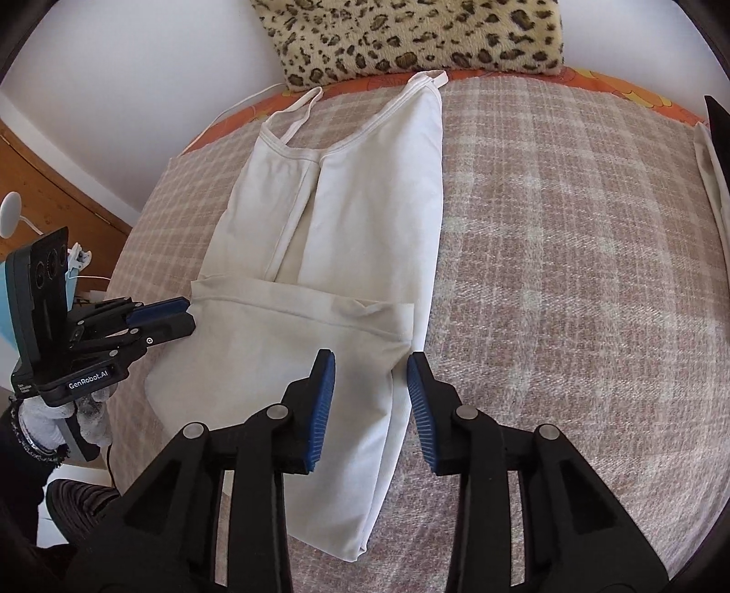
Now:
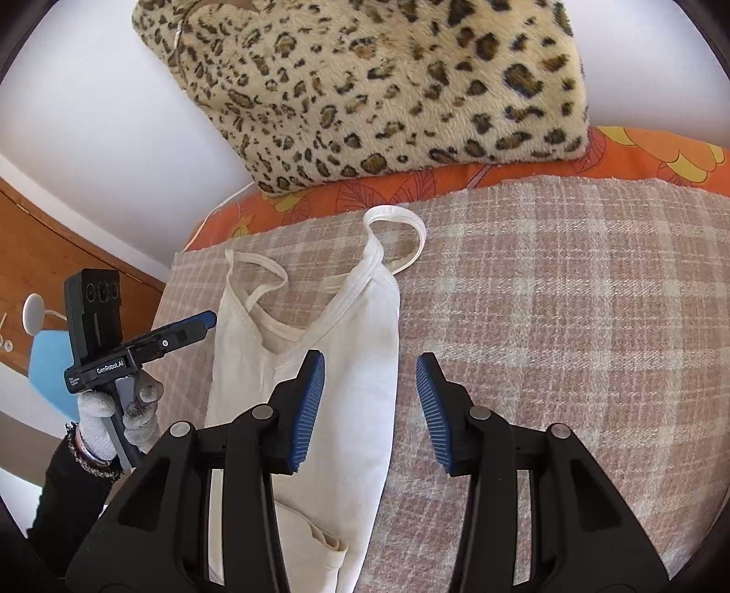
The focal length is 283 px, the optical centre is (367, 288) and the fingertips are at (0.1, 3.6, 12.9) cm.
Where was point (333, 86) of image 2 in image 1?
[390, 3]
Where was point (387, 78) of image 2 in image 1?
[431, 5]
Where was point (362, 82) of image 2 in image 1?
[412, 4]
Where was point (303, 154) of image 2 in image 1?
[346, 49]
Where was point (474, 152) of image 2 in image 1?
[484, 58]
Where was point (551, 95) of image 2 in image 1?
[539, 31]
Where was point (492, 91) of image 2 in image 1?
[501, 21]
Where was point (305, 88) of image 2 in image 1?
[366, 0]
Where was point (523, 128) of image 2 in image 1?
[519, 47]
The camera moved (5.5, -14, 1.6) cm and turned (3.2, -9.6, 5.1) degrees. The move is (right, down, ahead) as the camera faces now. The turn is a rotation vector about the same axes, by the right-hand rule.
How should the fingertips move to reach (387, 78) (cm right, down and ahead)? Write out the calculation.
In image 1: (431, 5)
Lens distortion: too large to triangulate
Depth ≈ 15.9 cm
Right of the camera ≈ 1.4 cm
Down from the camera ≈ -14.9 cm
Offset = (right, down, depth) - fingertips = (1.4, -14.9, 15.9) - (0.1, 3.6, 12.9) = (1.3, -18.5, 3.0) cm
Would closing now pinch that exact spot? no
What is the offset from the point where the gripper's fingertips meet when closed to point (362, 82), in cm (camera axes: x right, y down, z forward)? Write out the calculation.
In image 1: (412, 4)
Lens distortion: too large to triangulate
Depth ≈ 16.8 cm
Right of the camera ≈ -0.4 cm
Down from the camera ≈ -15.2 cm
Offset = (right, down, depth) - fingertips = (-0.4, -15.2, 16.8) - (0.1, 3.6, 12.9) = (-0.5, -18.8, 3.9) cm
Would closing now pinch that exact spot? no
